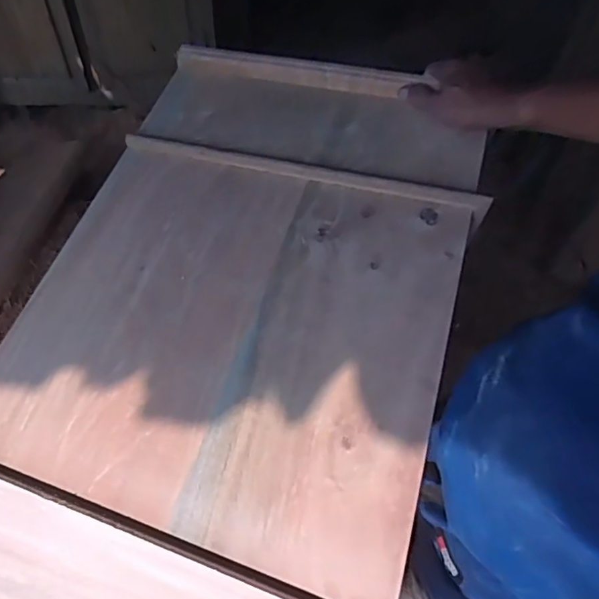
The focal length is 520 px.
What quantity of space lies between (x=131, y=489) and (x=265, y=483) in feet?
0.361

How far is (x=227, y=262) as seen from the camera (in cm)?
54.0

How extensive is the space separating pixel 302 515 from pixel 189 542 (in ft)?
0.297

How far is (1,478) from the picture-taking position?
0.378 m

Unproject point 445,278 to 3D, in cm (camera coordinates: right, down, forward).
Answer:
(13.2, -1.8, 54.7)

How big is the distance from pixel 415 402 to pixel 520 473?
0.122m

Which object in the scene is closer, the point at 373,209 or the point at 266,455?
the point at 266,455

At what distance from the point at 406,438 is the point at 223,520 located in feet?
0.543

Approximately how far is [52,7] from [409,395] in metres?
2.089

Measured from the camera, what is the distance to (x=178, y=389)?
1.492 feet

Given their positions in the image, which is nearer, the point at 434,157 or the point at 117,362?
the point at 117,362

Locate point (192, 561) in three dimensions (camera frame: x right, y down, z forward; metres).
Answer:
(-0.079, 0.193, 0.361)

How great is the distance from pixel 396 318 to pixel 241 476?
20.7 cm

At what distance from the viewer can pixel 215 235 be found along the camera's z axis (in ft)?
1.831

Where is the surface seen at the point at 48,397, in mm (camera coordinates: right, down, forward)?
(-231, 90, 437)

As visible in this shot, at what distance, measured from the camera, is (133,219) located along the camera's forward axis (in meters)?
0.573

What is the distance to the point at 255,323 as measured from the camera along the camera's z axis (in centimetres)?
49.9

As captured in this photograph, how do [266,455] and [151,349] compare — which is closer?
[266,455]

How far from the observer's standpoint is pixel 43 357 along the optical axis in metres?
0.458

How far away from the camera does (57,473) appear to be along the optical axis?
39.9cm

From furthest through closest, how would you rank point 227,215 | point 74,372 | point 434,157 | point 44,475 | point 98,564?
1. point 434,157
2. point 227,215
3. point 74,372
4. point 44,475
5. point 98,564

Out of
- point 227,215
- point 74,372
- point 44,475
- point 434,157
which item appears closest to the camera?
point 44,475

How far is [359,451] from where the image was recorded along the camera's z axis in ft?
1.438
